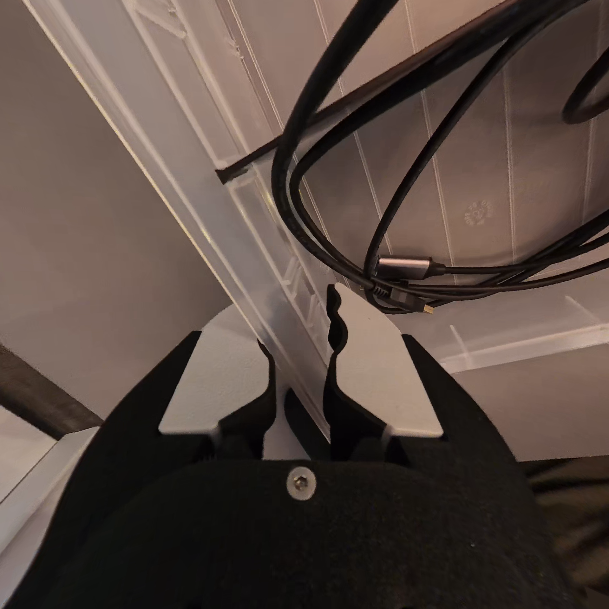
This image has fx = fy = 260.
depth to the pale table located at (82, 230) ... 186 millimetres
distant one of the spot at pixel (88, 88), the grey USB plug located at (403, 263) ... The grey USB plug located at (403, 263)
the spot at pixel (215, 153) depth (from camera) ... 89 millimetres
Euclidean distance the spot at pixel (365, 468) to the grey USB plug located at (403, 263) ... 135 millimetres
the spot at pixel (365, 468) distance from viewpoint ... 52 millimetres
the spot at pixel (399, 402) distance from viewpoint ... 69 millimetres
